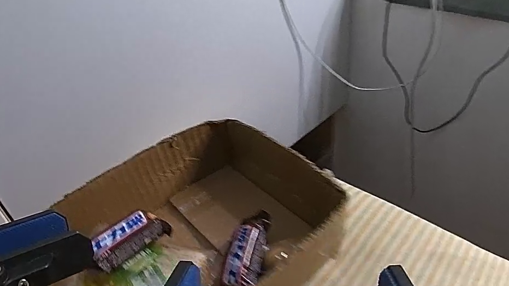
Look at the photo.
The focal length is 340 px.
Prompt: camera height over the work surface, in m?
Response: 0.234 m

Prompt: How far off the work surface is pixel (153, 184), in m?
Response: 0.027 m

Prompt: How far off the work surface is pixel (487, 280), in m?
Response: 0.000 m

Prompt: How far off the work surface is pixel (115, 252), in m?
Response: 0.060 m

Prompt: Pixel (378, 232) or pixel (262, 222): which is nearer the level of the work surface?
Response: pixel (378, 232)

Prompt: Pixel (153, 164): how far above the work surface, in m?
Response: 0.045 m

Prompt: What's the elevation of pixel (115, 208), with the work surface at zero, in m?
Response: 0.027 m

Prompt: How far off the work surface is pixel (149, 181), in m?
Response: 0.032 m

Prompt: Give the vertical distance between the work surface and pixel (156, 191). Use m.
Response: 0.019 m

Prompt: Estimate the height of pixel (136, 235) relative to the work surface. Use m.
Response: 0.057 m

